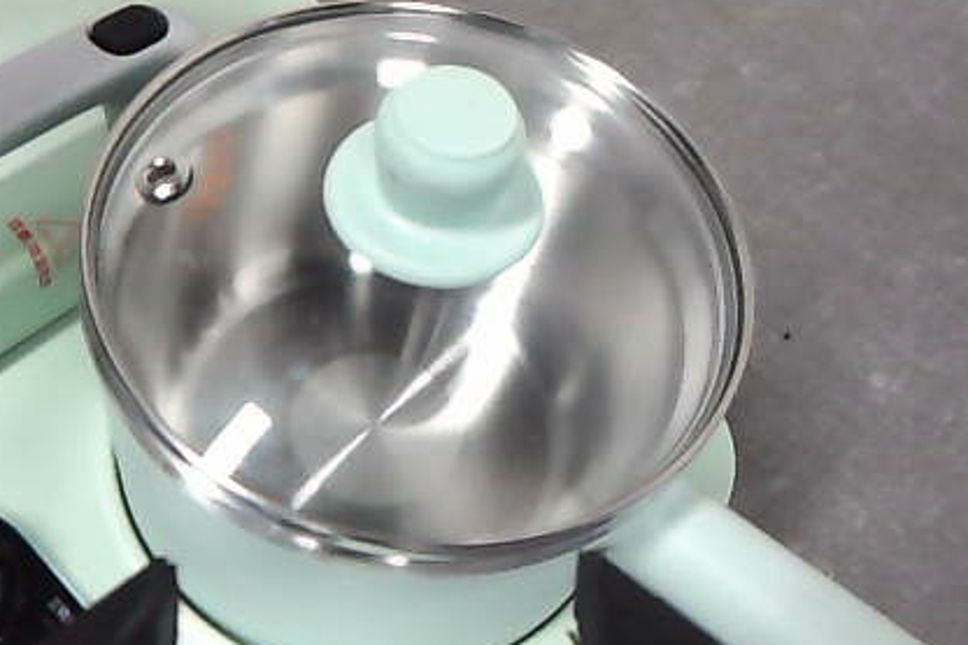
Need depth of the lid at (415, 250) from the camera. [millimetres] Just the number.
221

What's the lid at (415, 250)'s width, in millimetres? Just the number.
153

